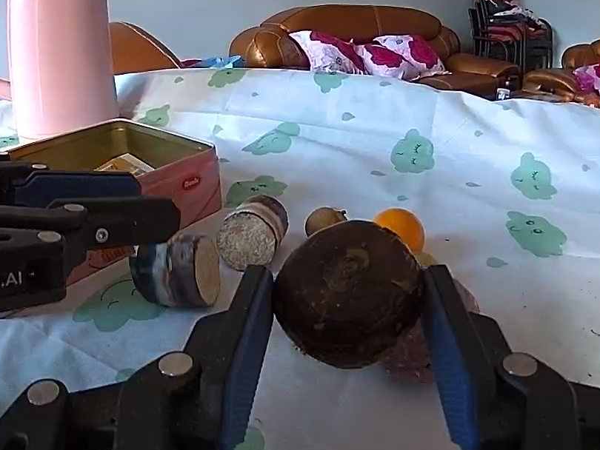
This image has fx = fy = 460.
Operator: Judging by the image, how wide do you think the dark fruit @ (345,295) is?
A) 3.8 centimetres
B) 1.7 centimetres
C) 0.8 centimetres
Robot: A
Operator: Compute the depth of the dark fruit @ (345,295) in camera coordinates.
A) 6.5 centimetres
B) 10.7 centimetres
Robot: B
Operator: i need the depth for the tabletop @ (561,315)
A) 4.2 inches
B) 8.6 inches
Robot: B
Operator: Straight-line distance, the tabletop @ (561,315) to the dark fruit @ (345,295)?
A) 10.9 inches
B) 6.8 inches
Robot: B
